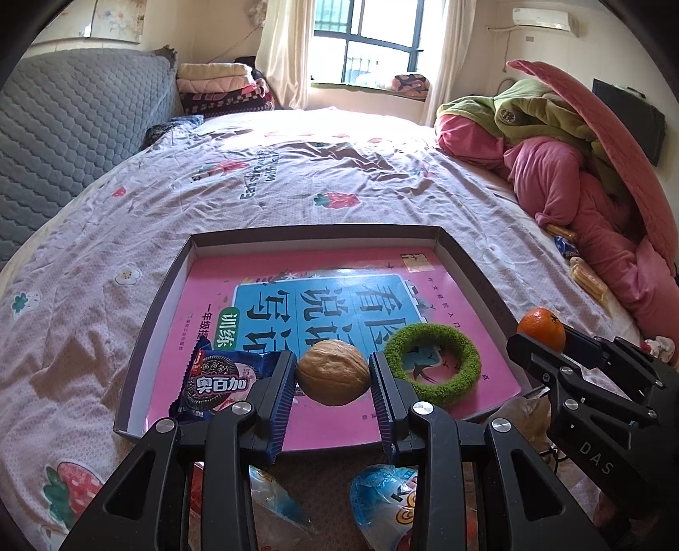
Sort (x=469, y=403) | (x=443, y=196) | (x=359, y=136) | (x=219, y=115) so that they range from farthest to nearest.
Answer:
(x=219, y=115), (x=359, y=136), (x=443, y=196), (x=469, y=403)

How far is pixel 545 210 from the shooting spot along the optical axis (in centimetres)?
45.0

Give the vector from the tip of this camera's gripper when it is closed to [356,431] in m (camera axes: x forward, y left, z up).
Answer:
(0.020, -0.013, -0.055)

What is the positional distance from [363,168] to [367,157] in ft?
0.234

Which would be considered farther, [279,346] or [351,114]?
[351,114]

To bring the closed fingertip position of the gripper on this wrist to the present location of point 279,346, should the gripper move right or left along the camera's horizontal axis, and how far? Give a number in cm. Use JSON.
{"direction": "left", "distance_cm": 4.3}

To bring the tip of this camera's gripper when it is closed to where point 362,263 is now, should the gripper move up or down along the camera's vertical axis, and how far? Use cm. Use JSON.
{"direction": "up", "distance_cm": 6.4}

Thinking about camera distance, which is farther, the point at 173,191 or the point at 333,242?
the point at 173,191

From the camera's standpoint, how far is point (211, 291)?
237 millimetres

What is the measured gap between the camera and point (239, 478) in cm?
5.0

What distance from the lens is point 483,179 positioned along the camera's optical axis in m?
0.624

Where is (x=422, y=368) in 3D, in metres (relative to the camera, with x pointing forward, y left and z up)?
(0.186, -0.067, -0.060)

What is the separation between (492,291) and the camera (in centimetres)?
21.6

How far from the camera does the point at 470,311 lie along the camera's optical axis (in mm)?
232

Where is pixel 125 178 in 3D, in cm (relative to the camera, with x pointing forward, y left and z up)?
(42.7, 49.6, 26.5)

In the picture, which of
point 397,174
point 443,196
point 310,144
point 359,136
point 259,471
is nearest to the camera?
point 259,471

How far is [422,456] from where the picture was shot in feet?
0.213

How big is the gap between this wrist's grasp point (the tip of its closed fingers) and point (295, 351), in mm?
71

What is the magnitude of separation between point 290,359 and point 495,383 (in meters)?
0.165

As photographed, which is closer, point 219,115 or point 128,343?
point 128,343

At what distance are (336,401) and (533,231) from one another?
56.0 centimetres

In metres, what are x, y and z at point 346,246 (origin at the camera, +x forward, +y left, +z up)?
(0.297, -0.012, 0.051)

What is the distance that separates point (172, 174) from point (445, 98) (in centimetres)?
286.7

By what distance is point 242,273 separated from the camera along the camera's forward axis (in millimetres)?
259

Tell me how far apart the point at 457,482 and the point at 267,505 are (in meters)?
0.082

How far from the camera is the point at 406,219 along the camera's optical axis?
1.235 feet

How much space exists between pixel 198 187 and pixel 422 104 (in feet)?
9.568
